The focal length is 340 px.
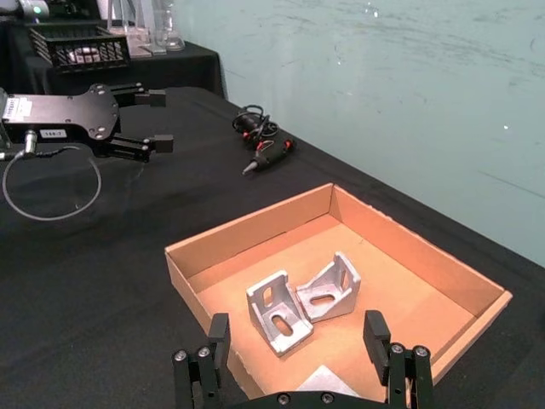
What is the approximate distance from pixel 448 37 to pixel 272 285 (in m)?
0.585

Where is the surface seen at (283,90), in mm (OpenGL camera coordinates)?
(37, 347, -1014)

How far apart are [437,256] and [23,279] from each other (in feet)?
1.231

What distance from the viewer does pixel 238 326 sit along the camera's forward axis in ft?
0.885

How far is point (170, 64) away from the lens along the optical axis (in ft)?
3.708

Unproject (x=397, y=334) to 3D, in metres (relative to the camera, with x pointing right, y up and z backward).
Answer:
(0.102, -0.105, -0.271)

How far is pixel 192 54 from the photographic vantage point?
1190 millimetres

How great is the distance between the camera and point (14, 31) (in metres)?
1.078

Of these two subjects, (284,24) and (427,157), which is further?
(284,24)

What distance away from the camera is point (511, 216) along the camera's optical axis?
0.607 m

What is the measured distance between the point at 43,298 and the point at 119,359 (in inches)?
3.91

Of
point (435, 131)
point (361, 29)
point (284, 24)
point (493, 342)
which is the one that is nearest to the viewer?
point (493, 342)

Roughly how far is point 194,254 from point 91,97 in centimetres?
19.8

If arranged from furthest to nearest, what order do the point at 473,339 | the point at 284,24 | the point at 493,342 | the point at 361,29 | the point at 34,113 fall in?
the point at 284,24, the point at 361,29, the point at 34,113, the point at 493,342, the point at 473,339

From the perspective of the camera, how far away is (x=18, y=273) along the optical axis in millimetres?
304

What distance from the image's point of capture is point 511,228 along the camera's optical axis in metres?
0.614

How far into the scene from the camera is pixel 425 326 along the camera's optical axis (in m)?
0.280

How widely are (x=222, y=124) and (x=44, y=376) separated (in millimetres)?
481

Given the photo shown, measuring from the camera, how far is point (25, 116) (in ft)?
1.007

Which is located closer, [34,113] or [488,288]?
[488,288]

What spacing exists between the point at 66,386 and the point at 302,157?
41.0cm

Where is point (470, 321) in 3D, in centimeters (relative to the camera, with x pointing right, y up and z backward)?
(17.1, -10.0, -28.6)

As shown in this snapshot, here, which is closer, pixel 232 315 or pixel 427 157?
pixel 232 315
